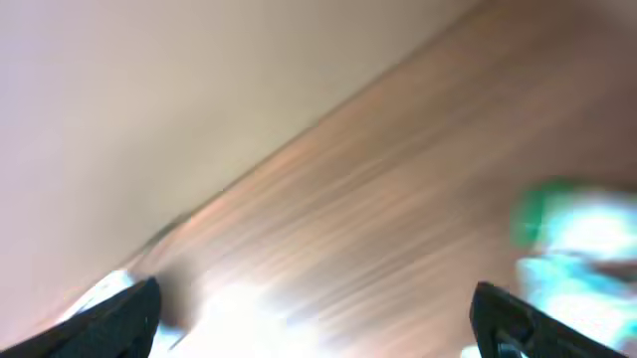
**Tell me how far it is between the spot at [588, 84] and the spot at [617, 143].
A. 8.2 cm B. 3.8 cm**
A

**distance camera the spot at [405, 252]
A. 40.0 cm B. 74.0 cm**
A

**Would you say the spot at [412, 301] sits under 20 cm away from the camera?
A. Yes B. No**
B

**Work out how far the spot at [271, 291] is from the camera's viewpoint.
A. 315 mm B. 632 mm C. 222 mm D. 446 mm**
D

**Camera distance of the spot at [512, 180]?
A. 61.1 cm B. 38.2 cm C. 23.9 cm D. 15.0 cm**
B

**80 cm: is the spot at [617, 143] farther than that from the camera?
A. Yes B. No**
B

